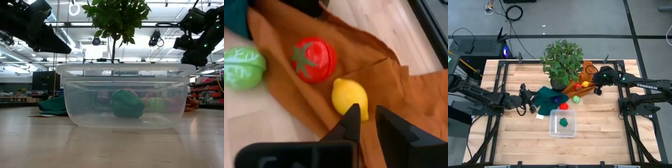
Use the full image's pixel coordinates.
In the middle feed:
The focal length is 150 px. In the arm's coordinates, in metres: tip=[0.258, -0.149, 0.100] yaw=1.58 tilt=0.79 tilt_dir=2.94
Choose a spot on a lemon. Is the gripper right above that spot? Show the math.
Lemon: pixel (349, 95)
Where the gripper would land: (343, 129)
Gap right in the image ≈ -0.001 m
Gap up in the image ≈ 0.033 m
Image right, in the arm's axes = (cos(yaw), sin(yaw)) = (cos(1.58), sin(1.58)) = (-0.009, 1.000)
Image up, in the arm's axes = (-sin(yaw), cos(yaw)) = (-1.000, -0.009)
Move = gap right × image right + gap up × image up = -0.001 × (-0.009, 1.000) + 0.033 × (-1.000, -0.009) = (-0.033, -0.001) m
New position = tip + move = (0.258, -0.149) + (-0.033, -0.001) = (0.225, -0.150) m
Distance to move = √((-0.033)² + (-0.001)²) = 0.033 m
Lined up (within 0.02 m)? 0.033 ≥ 0.02, so no
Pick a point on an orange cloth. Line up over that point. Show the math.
Orange cloth: pixel (422, 93)
Where the gripper would land: (343, 129)
Gap right in the image ≈ 0.125 m
Gap up in the image ≈ 0.056 m
Image right, in the arm's axes = (cos(yaw), sin(yaw)) = (cos(1.58), sin(1.58)) = (-0.009, 1.000)
Image up, in the arm's axes = (-sin(yaw), cos(yaw)) = (-1.000, -0.009)
Move = gap right × image right + gap up × image up = 0.125 × (-0.009, 1.000) + 0.056 × (-1.000, -0.009) = (-0.057, 0.124) m
New position = tip + move = (0.258, -0.149) + (-0.057, 0.124) = (0.201, -0.025) m
Distance to move = √((-0.057)² + 0.124²) = 0.136 m
Lined up before moving (within 0.02 m)? 0.136 ≥ 0.02, so no
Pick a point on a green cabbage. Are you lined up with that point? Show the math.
Green cabbage: pixel (239, 67)
Where the gripper would land: (343, 129)
Gap right in the image ≈ -0.123 m
Gap up in the image ≈ 0.055 m
Image right, in the arm's axes = (cos(yaw), sin(yaw)) = (cos(1.58), sin(1.58)) = (-0.009, 1.000)
Image up, in the arm's axes = (-sin(yaw), cos(yaw)) = (-1.000, -0.009)
Move = gap right × image right + gap up × image up = -0.123 × (-0.009, 1.000) + 0.055 × (-1.000, -0.009) = (-0.054, -0.123) m
New position = tip + move = (0.258, -0.149) + (-0.054, -0.123) = (0.204, -0.272) m
Distance to move = √((-0.054)² + (-0.123)²) = 0.134 m
Lined up (within 0.02 m)? 0.134 ≥ 0.02, so no
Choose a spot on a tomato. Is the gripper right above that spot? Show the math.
Tomato: pixel (314, 59)
Where the gripper would land: (343, 129)
Gap right in the image ≈ -0.044 m
Gap up in the image ≈ 0.067 m
Image right, in the arm's axes = (cos(yaw), sin(yaw)) = (cos(1.58), sin(1.58)) = (-0.009, 1.000)
Image up, in the arm's axes = (-sin(yaw), cos(yaw)) = (-1.000, -0.009)
Move = gap right × image right + gap up × image up = -0.044 × (-0.009, 1.000) + 0.067 × (-1.000, -0.009) = (-0.067, -0.045) m
New position = tip + move = (0.258, -0.149) + (-0.067, -0.045) = (0.191, -0.194) m
Distance to move = √((-0.067)² + (-0.045)²) = 0.081 m
Lined up (within 0.02 m)? 0.081 ≥ 0.02, so no
